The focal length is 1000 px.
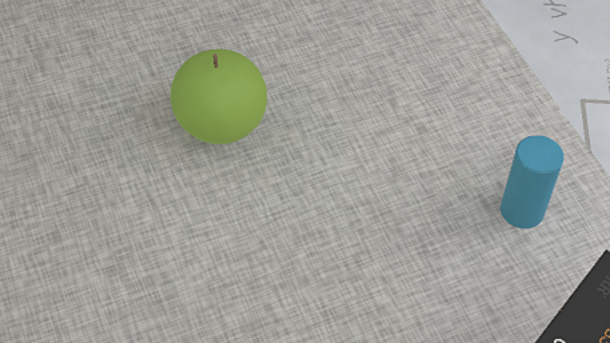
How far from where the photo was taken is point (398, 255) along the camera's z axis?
613 millimetres

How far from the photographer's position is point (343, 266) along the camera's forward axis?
0.61m

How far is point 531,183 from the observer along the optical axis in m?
0.58

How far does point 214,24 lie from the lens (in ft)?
2.39

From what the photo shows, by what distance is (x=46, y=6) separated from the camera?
73.9 cm

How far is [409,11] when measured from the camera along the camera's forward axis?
74.0 centimetres

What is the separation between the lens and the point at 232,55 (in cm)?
63.9

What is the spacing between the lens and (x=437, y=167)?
0.65 m

